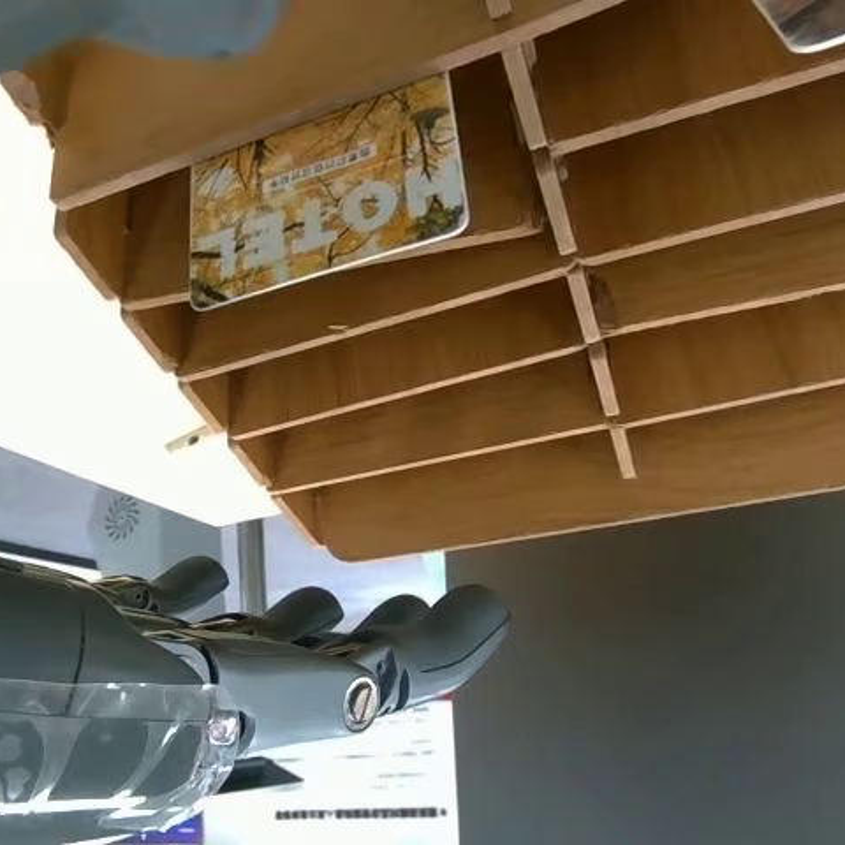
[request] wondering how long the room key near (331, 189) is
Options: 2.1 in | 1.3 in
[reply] 2.1 in
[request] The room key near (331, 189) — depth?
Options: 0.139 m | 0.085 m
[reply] 0.139 m
